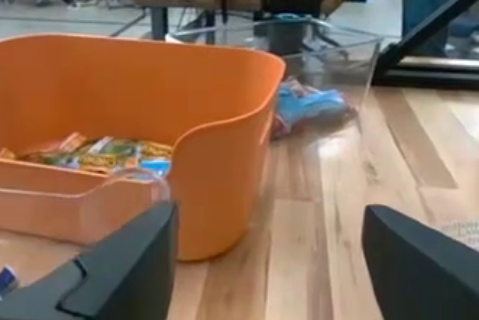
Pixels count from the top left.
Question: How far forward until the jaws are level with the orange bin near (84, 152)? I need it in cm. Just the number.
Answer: 31.6

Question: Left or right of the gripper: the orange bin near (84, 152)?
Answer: left

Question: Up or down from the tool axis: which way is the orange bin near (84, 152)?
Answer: down

